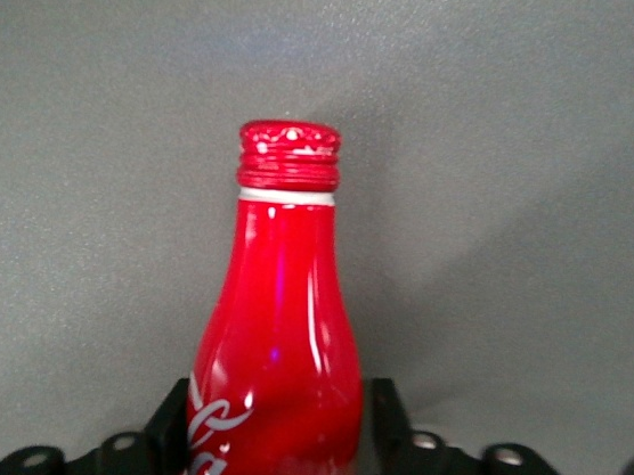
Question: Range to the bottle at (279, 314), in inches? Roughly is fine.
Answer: 5 in

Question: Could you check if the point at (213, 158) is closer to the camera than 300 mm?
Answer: Yes

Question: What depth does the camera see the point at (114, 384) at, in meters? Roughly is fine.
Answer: 0.16 m

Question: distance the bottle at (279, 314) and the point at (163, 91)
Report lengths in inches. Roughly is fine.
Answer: 3 in

